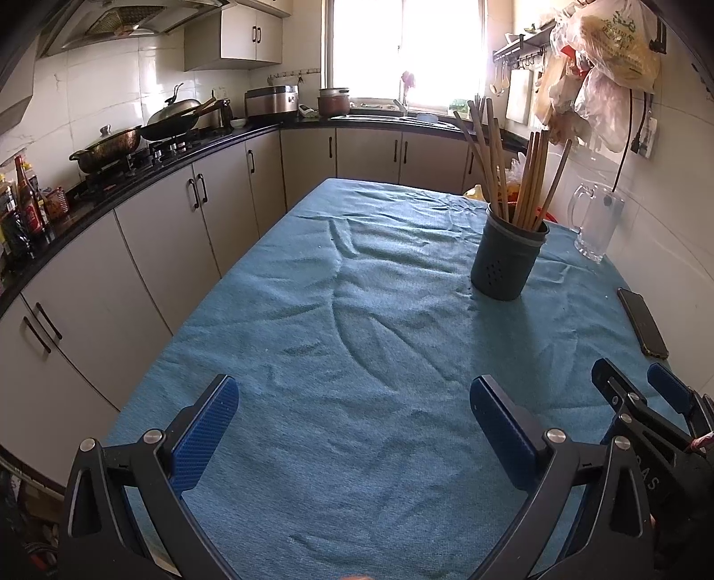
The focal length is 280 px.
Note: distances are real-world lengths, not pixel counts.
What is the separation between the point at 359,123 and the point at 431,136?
1.293ft

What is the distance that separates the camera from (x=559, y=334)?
10.57 inches

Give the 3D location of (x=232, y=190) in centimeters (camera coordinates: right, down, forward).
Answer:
(-58.1, -50.7, 114.0)

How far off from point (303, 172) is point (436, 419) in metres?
1.647

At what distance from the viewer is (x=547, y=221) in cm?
52.6

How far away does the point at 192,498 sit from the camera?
13.4cm

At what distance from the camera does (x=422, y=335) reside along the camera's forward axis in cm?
26.9

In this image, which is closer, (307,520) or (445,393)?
(307,520)

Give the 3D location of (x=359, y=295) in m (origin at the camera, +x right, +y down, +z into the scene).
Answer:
(0.005, -0.002, 0.308)

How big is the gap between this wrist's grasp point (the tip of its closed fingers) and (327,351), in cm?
12.3

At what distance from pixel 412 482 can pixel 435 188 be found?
1.531 m

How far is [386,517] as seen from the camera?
141mm

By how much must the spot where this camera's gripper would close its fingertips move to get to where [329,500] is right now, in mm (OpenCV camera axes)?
(-18, 104, 19)

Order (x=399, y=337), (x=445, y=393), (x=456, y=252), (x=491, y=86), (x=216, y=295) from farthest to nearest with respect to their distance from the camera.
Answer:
(x=491, y=86) → (x=456, y=252) → (x=216, y=295) → (x=399, y=337) → (x=445, y=393)

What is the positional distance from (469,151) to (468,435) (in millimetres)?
1470

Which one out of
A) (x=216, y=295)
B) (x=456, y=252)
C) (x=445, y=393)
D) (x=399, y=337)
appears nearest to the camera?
(x=445, y=393)

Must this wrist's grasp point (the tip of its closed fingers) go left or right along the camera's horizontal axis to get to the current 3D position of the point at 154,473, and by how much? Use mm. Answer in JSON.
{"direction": "left", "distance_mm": 52}

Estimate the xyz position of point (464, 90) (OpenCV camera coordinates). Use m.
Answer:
(0.785, -1.489, 1.442)

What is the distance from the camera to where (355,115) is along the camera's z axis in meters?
1.596

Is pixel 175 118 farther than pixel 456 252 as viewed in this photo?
Yes

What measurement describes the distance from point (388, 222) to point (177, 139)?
119.0 cm

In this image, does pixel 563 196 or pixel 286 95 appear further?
pixel 286 95

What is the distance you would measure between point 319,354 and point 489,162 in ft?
0.885

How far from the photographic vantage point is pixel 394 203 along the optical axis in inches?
20.33

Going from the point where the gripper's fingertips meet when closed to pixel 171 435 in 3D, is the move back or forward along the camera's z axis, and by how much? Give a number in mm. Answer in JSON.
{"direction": "back", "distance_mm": 67}

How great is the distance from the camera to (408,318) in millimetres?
284

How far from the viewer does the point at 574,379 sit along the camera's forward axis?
0.721ft
